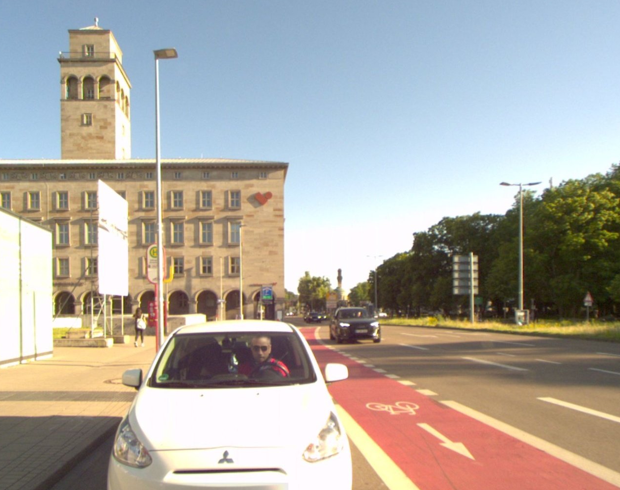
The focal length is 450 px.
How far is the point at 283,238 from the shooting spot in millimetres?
56840

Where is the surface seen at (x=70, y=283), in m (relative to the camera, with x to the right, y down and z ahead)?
(-30.00, 4.66, 52.72)

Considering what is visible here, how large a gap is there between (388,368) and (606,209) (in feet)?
176

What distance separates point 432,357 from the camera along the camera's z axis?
14803 mm

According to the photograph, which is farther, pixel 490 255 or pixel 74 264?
pixel 490 255

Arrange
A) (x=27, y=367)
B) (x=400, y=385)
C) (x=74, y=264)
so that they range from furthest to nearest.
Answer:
1. (x=74, y=264)
2. (x=27, y=367)
3. (x=400, y=385)

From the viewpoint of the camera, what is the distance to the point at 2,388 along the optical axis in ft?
27.6

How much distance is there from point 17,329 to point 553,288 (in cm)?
6211

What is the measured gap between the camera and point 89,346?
17.3 metres

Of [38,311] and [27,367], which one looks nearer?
[27,367]

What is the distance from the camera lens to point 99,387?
8.73 meters

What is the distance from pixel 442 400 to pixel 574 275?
54.6 metres

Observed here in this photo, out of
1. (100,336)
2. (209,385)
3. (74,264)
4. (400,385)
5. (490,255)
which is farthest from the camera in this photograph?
(490,255)

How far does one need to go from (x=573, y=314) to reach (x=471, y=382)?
182 feet

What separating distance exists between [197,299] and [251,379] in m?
52.3

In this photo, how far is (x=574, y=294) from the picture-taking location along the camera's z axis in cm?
5545

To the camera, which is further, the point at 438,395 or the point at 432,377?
the point at 432,377

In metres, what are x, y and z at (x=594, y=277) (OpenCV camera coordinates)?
(35.20, 4.60, 60.24)

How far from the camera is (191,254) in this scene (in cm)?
5509

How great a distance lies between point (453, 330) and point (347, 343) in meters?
10.7

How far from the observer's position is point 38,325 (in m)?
12.7

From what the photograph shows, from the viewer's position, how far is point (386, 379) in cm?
1032

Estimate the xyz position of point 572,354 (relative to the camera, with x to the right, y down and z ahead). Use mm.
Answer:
(8077, 3501, 14515)
